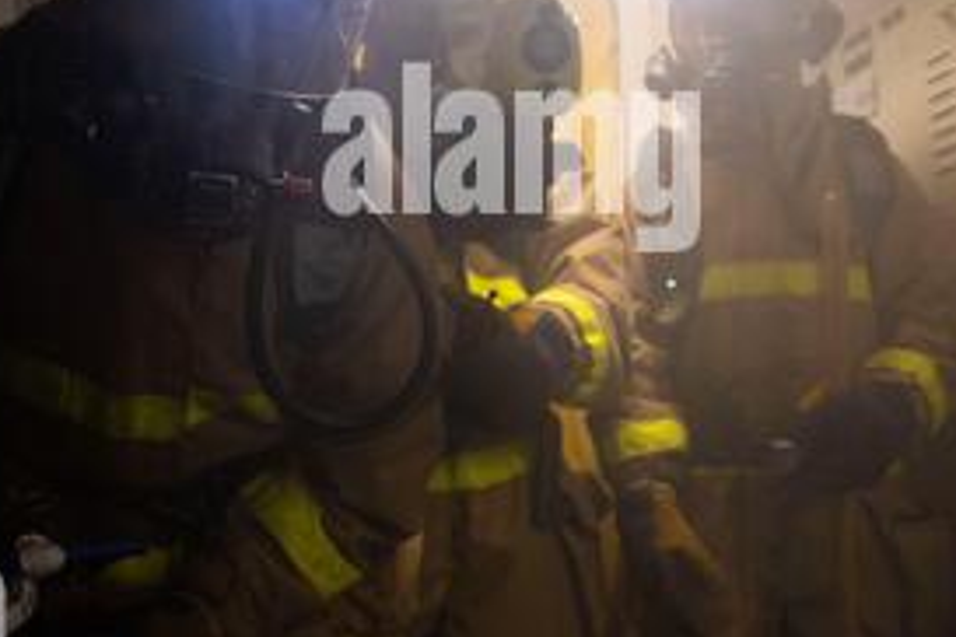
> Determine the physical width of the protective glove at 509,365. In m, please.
0.16
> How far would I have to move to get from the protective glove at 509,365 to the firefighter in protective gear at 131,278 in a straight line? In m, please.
0.46
